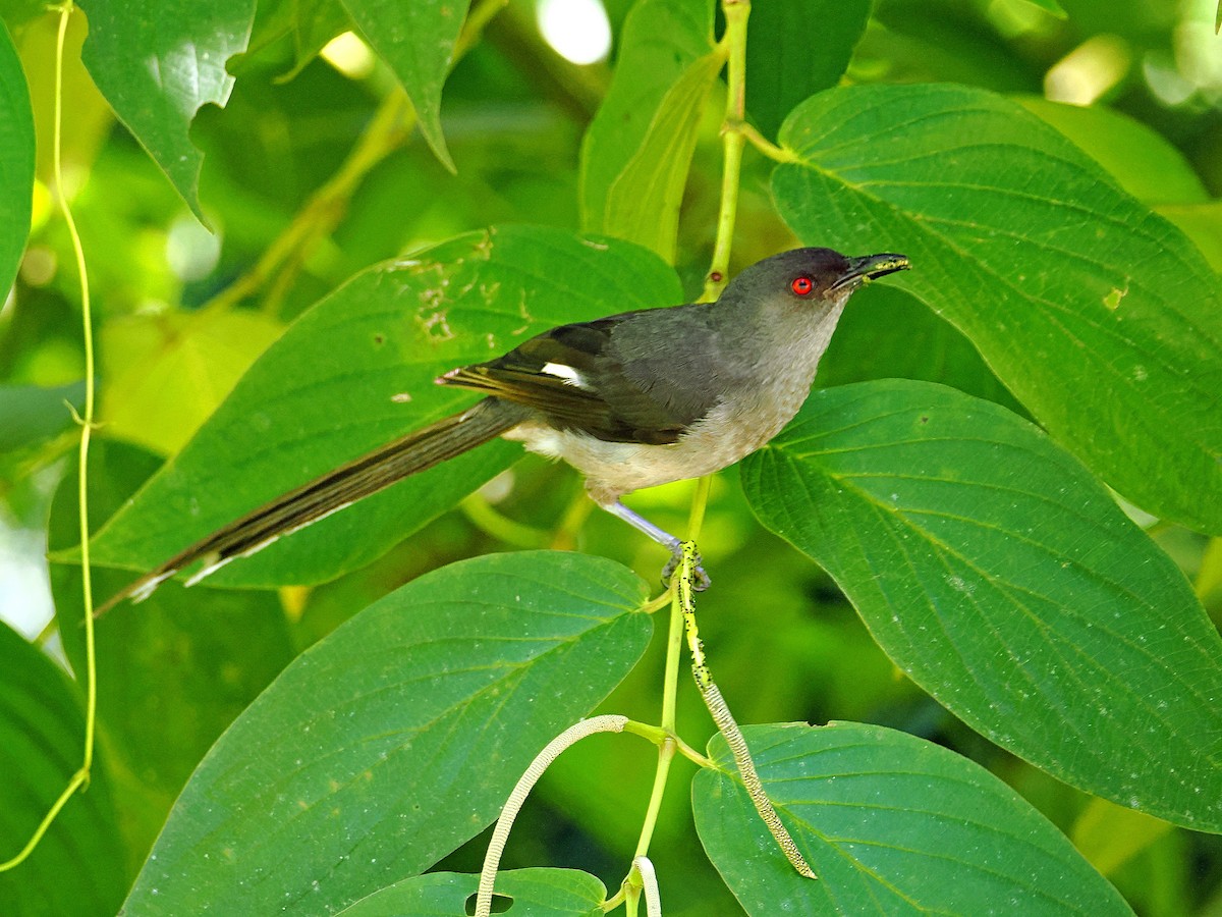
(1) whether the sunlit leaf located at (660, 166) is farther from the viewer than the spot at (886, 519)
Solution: yes
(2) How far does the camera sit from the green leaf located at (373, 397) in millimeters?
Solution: Its depth is about 617 millimetres.
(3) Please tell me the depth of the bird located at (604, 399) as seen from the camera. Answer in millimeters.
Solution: The depth is 669 millimetres.
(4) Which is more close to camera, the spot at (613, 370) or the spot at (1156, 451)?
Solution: I'd say the spot at (1156, 451).
